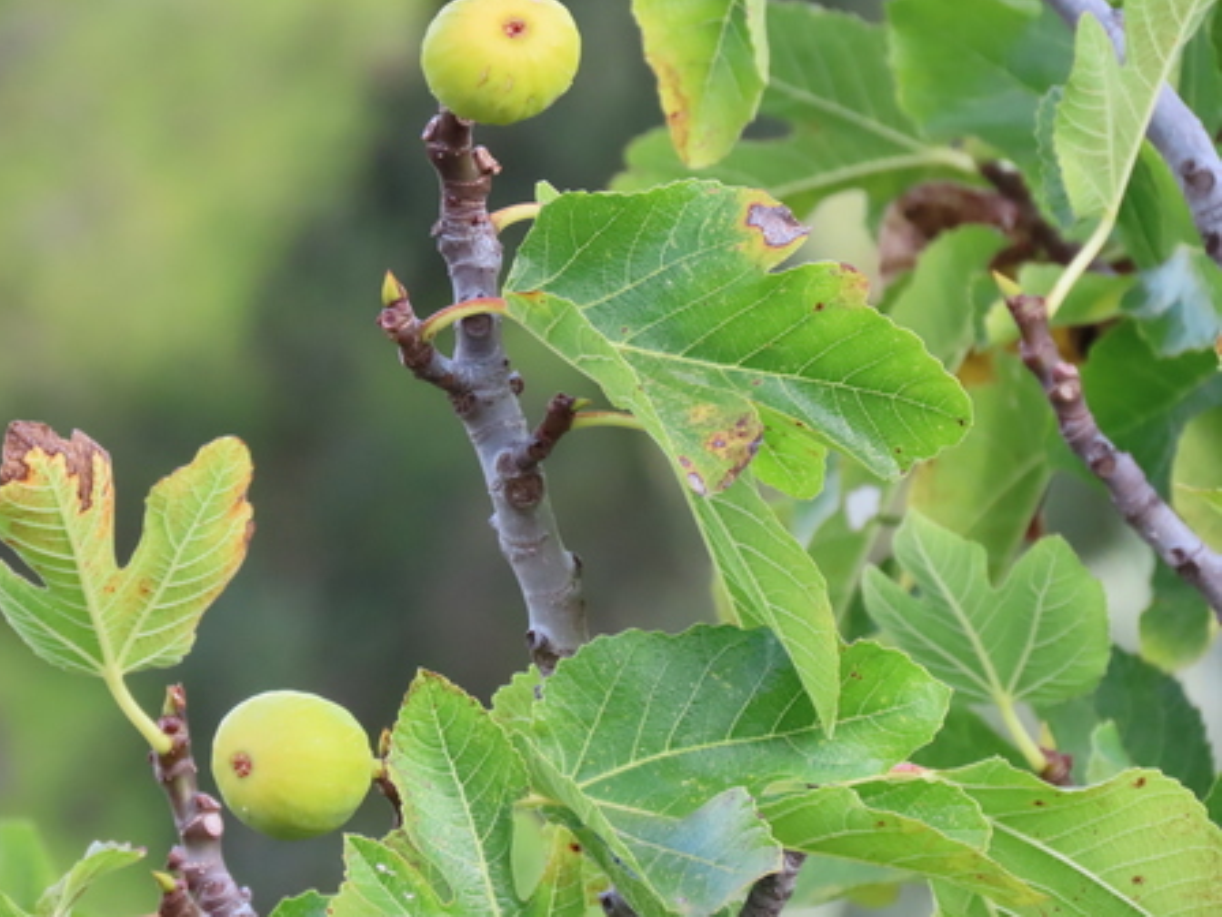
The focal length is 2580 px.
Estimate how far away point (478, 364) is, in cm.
66.4
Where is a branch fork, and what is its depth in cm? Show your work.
Position in the image: (489, 388)
Edges: (429, 126), (549, 672)
Size in pixels = sqrt((549 - 429)**2 + (672 - 126)**2) = 559 px
Real size ~ 14.4 cm
Depth = focal length * real size / size in pixels = 2580 * 14.4 / 559 = 66.5 cm
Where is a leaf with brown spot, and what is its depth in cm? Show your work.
Position in the image: (729, 337)
Edges: (527, 238), (953, 440)
Size in pixels = sqrt((953 - 527)**2 + (440 - 238)**2) = 471 px
Real size ~ 11.4 cm
Depth = focal length * real size / size in pixels = 2580 * 11.4 / 471 = 62.4 cm
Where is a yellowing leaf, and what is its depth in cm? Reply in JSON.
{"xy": [88, 566], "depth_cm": 63.7}
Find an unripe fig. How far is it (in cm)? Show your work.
Position in the image: (500, 53)
Edges: (424, 72), (576, 34)
Size in pixels = sqrt((576 - 424)**2 + (72 - 34)**2) = 157 px
Real size ~ 4.0 cm
Depth = focal length * real size / size in pixels = 2580 * 4.0 / 157 = 65.7 cm
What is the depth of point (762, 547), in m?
0.619
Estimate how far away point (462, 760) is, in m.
0.594
